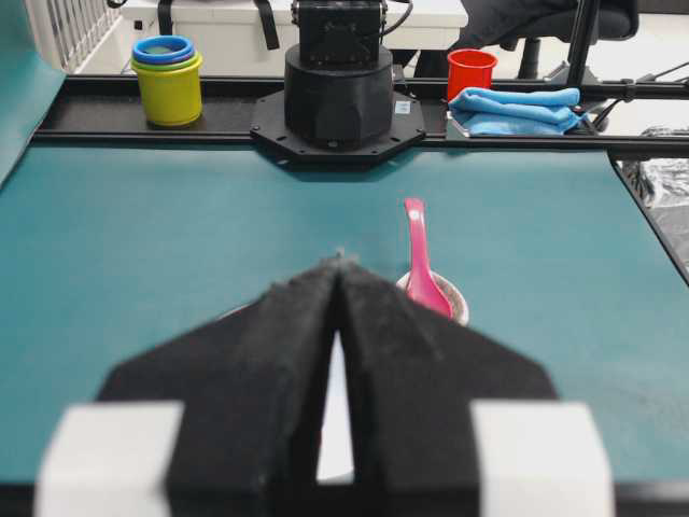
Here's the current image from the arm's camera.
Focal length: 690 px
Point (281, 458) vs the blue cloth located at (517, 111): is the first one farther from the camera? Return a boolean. False
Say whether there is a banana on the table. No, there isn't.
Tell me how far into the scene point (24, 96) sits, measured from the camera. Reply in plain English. Maybe 794 millimetres.
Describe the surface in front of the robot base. A flat teal tabletop
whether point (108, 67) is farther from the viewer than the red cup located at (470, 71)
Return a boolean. True
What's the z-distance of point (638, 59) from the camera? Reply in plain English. It's about 3501 millimetres away.
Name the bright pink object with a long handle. It is a pink spoon.
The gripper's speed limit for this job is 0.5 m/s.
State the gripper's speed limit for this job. 0.5 m/s
